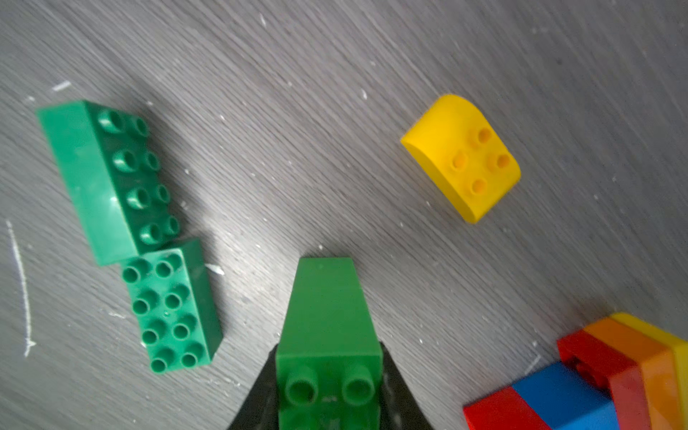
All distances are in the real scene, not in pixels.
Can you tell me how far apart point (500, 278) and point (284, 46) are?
0.179m

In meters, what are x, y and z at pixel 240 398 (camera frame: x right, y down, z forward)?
(-0.060, 0.110, 0.157)

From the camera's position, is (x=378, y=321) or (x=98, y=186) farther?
(x=378, y=321)

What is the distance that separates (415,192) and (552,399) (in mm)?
148

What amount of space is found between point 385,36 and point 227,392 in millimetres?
219

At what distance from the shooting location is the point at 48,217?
0.432ft

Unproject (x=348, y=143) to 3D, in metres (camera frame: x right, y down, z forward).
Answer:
(0.009, -0.038, 0.134)

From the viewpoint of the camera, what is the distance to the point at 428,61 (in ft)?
0.424

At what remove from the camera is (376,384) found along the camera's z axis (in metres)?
0.074

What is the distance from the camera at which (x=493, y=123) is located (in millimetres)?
136

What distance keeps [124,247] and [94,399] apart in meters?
0.120

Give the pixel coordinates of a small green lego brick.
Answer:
(328, 309)

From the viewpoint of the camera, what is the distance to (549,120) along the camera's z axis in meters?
0.138

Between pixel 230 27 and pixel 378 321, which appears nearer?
pixel 230 27

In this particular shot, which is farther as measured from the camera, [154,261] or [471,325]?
[471,325]

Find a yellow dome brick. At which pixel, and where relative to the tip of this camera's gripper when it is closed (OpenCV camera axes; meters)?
(462, 160), offset (0.063, -0.076, 0.023)

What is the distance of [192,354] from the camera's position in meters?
0.126

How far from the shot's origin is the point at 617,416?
0.448ft

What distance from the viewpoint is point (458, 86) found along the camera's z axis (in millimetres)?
132
